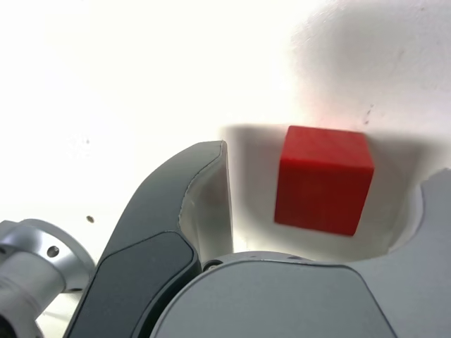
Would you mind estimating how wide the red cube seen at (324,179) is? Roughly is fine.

About 4 cm, judging by the image.

